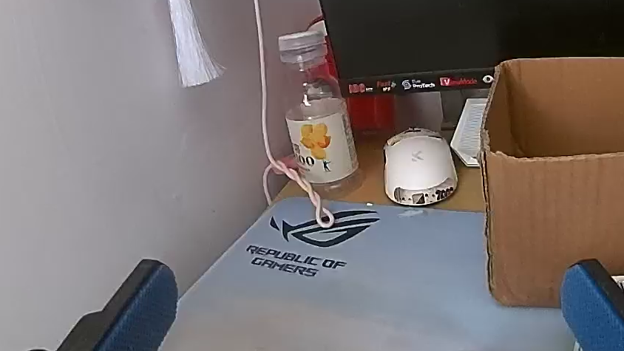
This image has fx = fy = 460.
**With scissors working down from the picture's top, which of the white mouse or the small bottle at (316, 110) do they reach first?**
The small bottle

**If a bug swapped left and right in a detector, which object would it wrongly call the left one, the white mouse or the small bottle at (316, 110)?**
The white mouse

**If I put my fingers on the left side of the small bottle at (316, 110), from the camera's view, are they between the small bottle at (316, 110) and the white mouse?**
No

**After turning the picture upside down, would the small bottle at (316, 110) end up nearer the bottom edge than the white mouse?**
Yes

